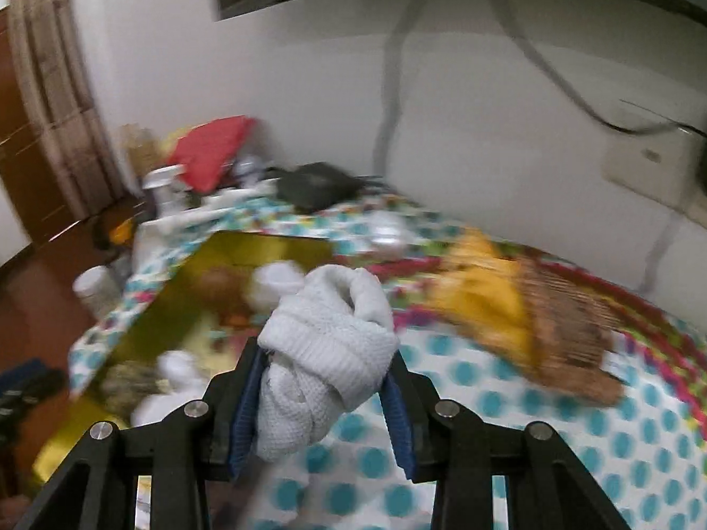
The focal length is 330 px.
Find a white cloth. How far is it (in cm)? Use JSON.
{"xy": [331, 339], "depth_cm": 9.8}
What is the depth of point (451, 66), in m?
0.320
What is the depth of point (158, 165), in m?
0.575
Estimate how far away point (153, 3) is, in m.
0.637
